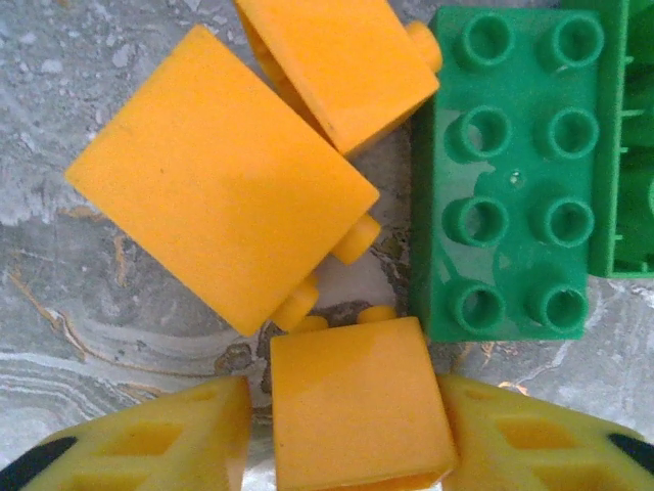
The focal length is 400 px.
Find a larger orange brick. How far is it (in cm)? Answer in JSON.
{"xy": [220, 184], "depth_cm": 6.2}
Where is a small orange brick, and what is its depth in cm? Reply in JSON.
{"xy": [358, 404], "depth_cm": 7.4}
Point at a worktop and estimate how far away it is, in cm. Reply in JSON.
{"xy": [61, 308], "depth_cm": 9.3}
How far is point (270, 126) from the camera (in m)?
0.061
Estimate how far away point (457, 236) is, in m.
0.074
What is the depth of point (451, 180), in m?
0.076
